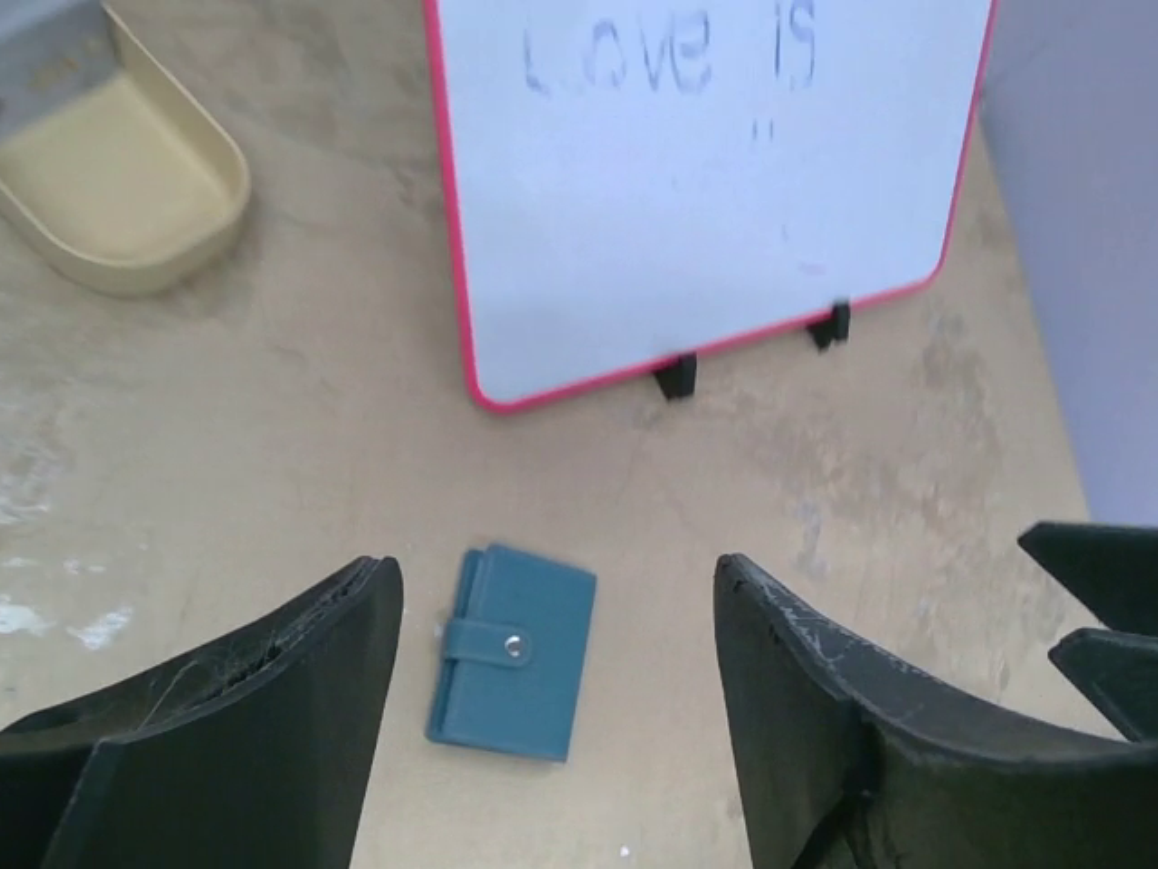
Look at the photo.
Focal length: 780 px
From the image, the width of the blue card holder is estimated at 80 mm.
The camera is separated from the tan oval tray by 404 mm.
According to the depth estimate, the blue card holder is 421 mm from the camera.
